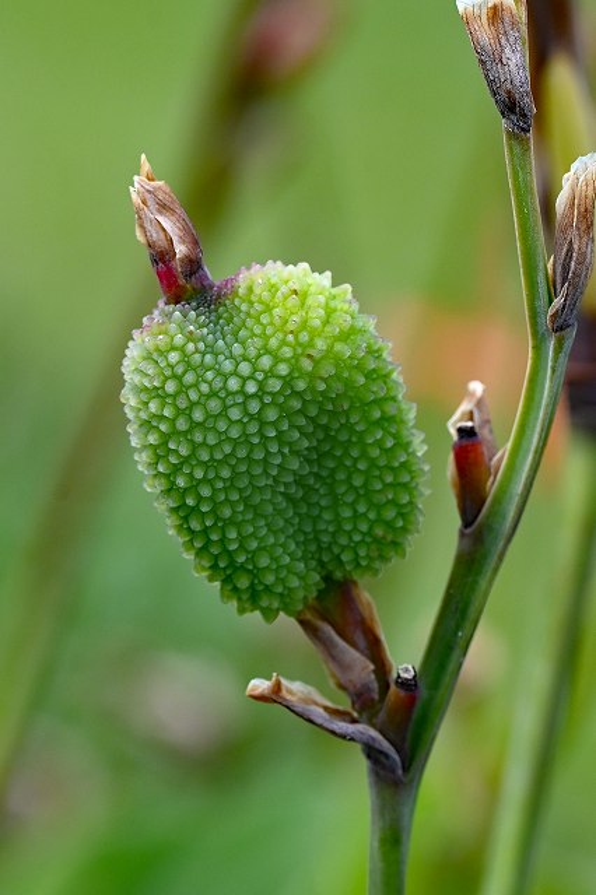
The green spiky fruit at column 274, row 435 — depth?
17.6 cm, roughly.
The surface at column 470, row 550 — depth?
17.5 cm, roughly.
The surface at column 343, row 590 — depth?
18.3 cm, roughly.
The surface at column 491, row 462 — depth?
17.9 cm, roughly.
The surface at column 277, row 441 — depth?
17.6 cm, roughly.
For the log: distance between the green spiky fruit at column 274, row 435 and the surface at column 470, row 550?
The distance is about 1.9 cm.
